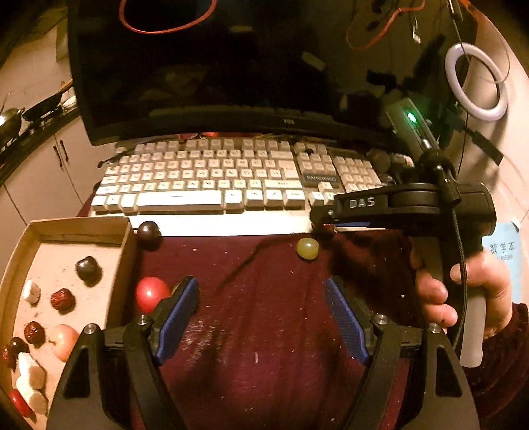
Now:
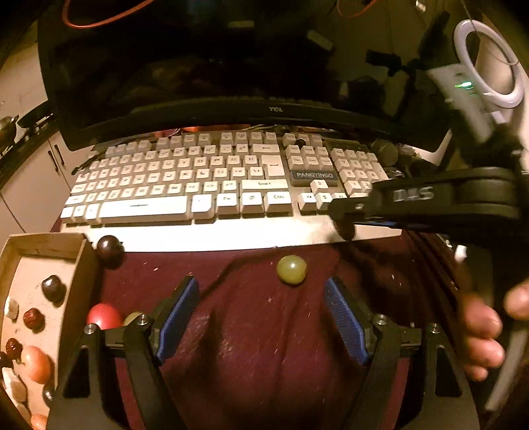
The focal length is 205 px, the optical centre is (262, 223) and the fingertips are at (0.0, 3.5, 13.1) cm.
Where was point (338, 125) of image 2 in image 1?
[339, 136]
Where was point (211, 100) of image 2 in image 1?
[226, 108]
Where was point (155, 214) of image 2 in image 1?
[193, 204]
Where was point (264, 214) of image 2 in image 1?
[283, 207]
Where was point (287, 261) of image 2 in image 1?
[304, 242]
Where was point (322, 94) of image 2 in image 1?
[325, 108]
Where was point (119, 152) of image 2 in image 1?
[149, 150]
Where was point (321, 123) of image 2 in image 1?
[324, 134]
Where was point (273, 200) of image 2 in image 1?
[291, 196]
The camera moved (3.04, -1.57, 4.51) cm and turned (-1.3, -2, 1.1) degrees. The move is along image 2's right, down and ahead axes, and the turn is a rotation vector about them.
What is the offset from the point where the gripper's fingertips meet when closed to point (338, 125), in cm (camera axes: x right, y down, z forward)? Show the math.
In image 1: (339, 136)
Lens distortion: too large to triangulate
Depth by eye ≈ 26.4 cm
Right of the camera ≈ 11.2 cm
Down from the camera ≈ -14.6 cm
From the fingertips = (right, down, depth) - fingertips = (11.2, -14.6, 26.4) - (0.0, 3.5, 13.1) = (11.2, -18.1, 13.3) cm
Between the fingers? no
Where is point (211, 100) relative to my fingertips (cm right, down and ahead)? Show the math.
In image 1: (226, 108)
Lens distortion: too large to triangulate
Depth by eye ≈ 22.0 cm
Right of the camera ≈ -6.5 cm
Down from the camera ≈ -15.7 cm
From the fingertips = (right, down, depth) - fingertips = (-6.5, -15.7, 22.0) - (0.0, 3.5, 13.1) = (-6.5, -19.2, 8.9) cm
Between the fingers? no
